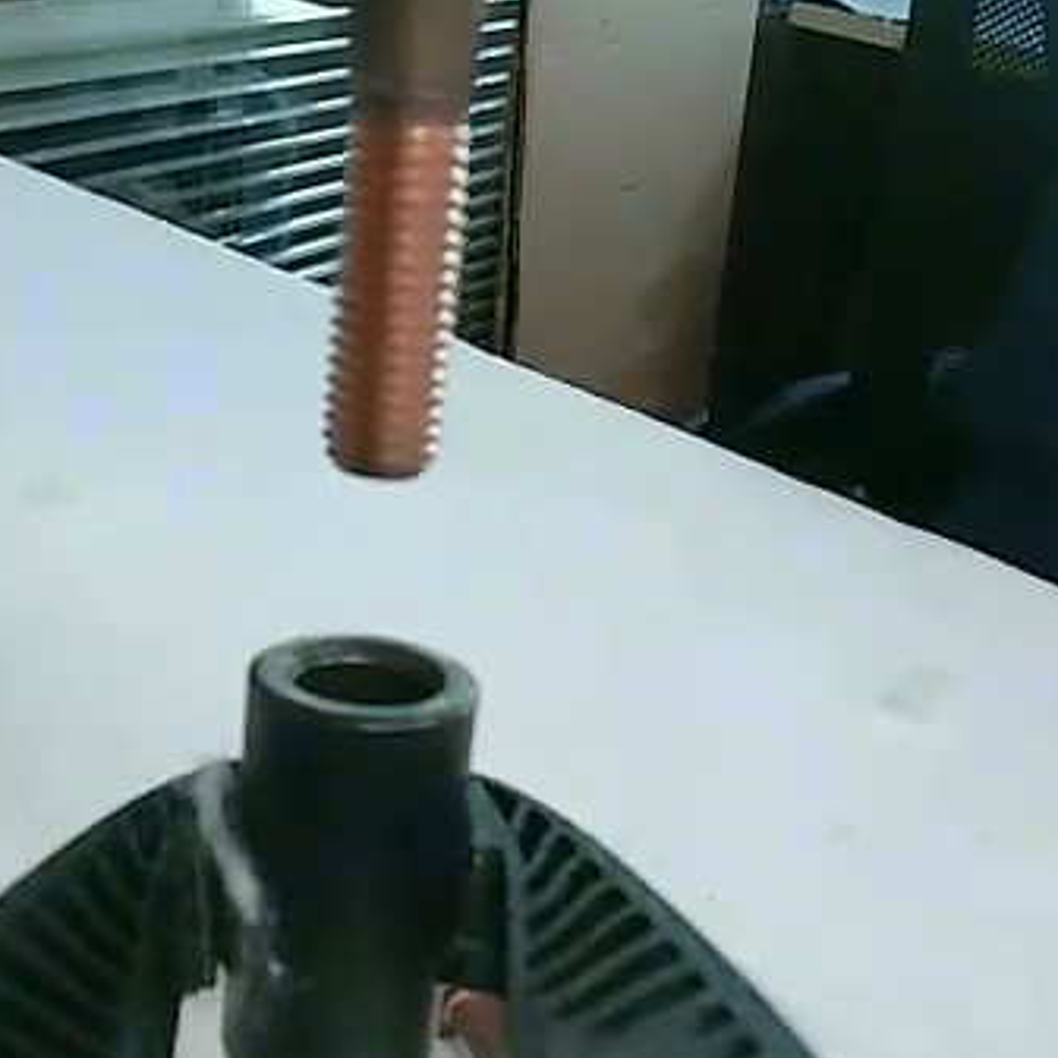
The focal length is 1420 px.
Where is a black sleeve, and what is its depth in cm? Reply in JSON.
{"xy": [354, 861], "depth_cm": 11.8}
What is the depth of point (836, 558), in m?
0.45
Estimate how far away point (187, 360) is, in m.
0.51
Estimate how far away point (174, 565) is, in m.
0.39
